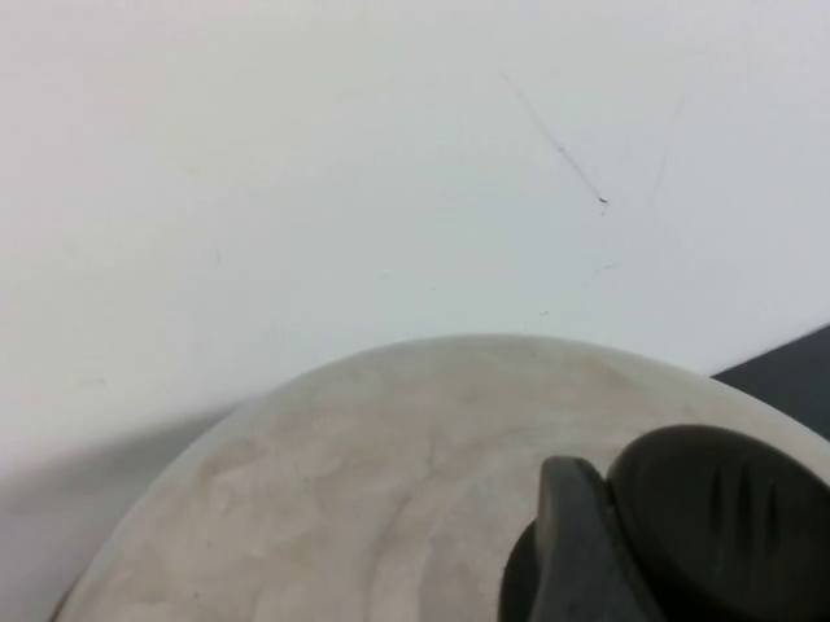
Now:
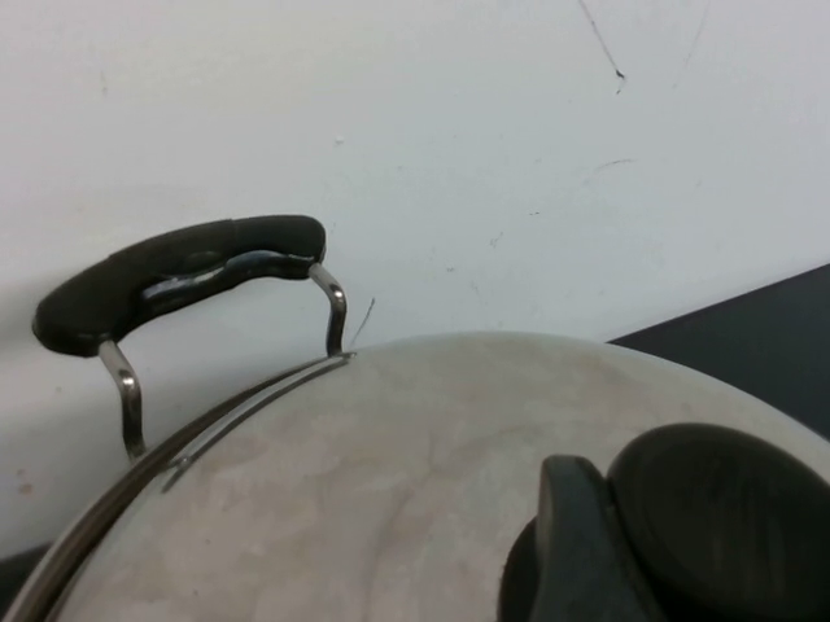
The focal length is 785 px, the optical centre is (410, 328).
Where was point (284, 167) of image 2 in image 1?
[339, 313]
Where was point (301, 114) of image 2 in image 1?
[351, 273]
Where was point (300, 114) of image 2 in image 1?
[350, 273]
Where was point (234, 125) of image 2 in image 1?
[301, 286]
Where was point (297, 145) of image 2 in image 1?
[348, 296]
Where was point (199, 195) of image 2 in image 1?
[275, 340]
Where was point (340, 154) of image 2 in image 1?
[381, 299]
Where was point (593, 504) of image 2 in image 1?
on the gripper
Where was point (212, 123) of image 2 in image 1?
[285, 287]
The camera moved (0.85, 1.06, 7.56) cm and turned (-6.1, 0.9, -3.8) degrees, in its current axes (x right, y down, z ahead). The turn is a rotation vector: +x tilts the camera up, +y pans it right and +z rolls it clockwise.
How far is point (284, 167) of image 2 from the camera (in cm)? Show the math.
Same point in image 1: (339, 313)
Lens distortion: small
Corrected for the turn = (339, 313) rotated by (6.1, -0.9, 3.8) degrees = (330, 224)
Parallax in y = 224 - 167 = 57 px
Pixels from centre = 224 - 328 = -104 px
Depth = (focal length · move down - pixels from centre · move ahead) / parallax = (785 · 1.06 - (-104) · 7.56) / 57 = (832.1 - (-786.24)) / 57 = 1618.34 / 57 = 28.4 cm
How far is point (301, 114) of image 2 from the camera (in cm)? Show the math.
Same point in image 1: (351, 273)
Lens distortion: small
Corrected for the turn = (351, 273) rotated by (6.1, -0.9, 3.8) degrees = (344, 184)
Parallax in y = 184 - 114 = 70 px
Pixels from centre = 184 - 328 = -144 px
Depth = (focal length · move down - pixels from centre · move ahead) / parallax = (785 · 1.06 - (-144) · 7.56) / 70 = (832.1 - (-1088.64)) / 70 = 1920.74 / 70 = 27.4 cm
